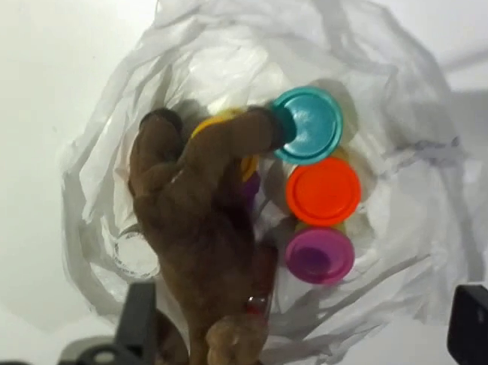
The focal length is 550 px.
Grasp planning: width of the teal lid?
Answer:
roughly 3.9 cm
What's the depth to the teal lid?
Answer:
I'd say 36.9 cm.
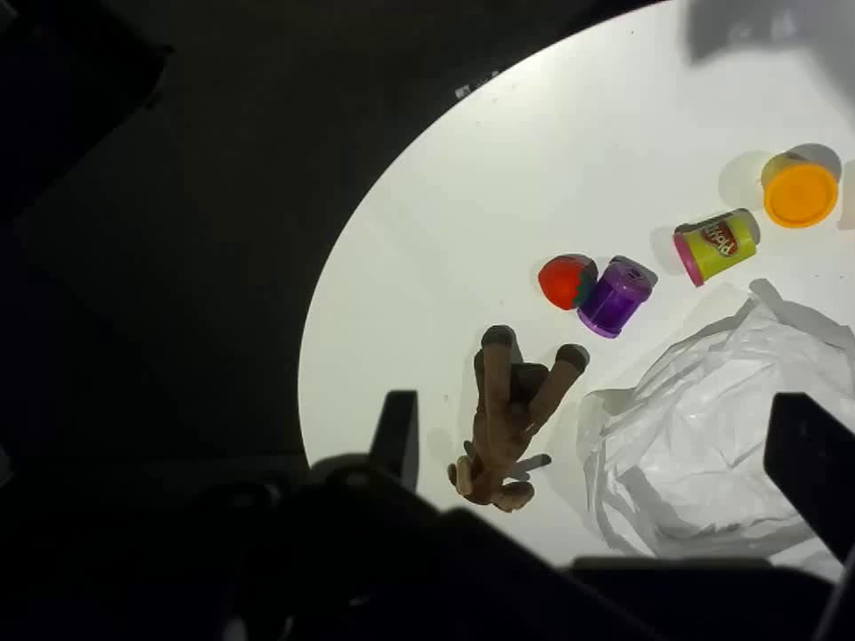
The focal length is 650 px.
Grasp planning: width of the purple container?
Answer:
roughly 4.2 cm
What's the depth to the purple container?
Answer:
I'd say 57.9 cm.
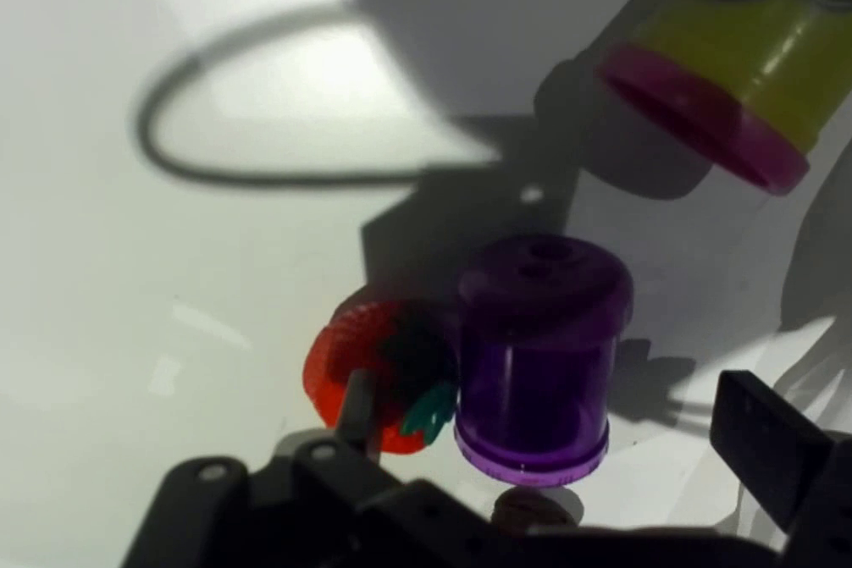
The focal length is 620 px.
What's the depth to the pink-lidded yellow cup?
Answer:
I'd say 11.5 cm.
